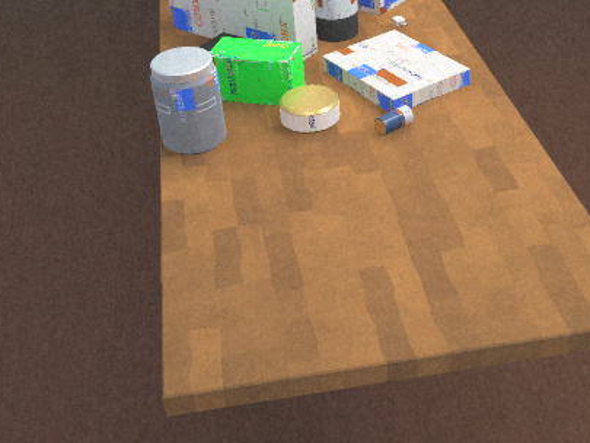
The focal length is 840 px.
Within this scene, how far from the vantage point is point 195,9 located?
4.748ft

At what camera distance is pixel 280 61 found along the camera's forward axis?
1209 mm

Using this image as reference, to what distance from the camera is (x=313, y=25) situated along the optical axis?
135.6cm

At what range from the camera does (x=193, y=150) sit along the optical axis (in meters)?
1.16

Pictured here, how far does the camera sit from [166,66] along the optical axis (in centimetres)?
111.1

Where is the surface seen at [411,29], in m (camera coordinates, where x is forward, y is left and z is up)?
(1.425, -0.196, 0.322)

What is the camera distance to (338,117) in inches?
47.20

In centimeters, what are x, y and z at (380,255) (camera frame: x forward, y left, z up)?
(95.9, -9.8, -3.9)

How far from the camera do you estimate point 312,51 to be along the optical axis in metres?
1.38

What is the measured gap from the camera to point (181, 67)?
3.623 feet

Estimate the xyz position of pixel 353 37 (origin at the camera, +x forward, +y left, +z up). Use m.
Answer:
(1.418, -0.098, 0.308)

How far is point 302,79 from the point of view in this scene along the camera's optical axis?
128.0 centimetres
